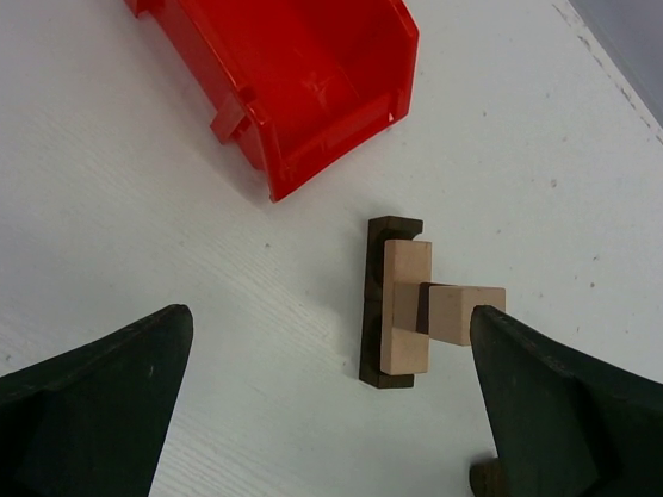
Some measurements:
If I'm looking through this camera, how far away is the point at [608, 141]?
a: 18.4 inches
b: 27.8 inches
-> a
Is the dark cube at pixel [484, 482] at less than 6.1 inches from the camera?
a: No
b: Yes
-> a
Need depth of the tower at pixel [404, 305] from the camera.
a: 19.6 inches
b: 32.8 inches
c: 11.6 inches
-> c
